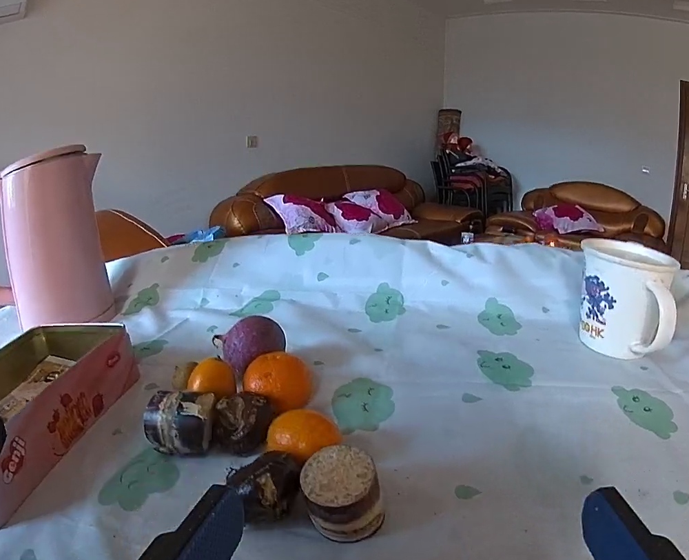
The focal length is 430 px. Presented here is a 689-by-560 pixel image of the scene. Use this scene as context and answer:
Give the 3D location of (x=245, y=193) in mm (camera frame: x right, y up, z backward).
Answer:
(-698, 621, -2891)

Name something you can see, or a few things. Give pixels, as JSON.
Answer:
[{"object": "tin", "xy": [39, 418]}]

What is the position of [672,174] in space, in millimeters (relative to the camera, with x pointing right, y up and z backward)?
(2973, 1190, -3039)

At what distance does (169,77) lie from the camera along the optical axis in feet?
7.943

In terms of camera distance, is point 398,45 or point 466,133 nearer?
point 398,45

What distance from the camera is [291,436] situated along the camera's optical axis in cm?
20.6

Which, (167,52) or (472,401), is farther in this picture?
(167,52)

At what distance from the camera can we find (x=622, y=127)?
328.0 cm

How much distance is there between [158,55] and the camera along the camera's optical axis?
2.319 meters

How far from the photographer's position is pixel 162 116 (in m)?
2.456

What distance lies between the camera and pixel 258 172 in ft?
10.086

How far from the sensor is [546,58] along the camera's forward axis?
3631 mm

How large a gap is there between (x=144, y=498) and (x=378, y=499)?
13.3 cm

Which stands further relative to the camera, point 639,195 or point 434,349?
point 639,195

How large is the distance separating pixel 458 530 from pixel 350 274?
35.2cm

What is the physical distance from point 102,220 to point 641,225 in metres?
3.718

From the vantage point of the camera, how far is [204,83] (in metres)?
2.619

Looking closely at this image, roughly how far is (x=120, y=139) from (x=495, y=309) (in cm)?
260.4
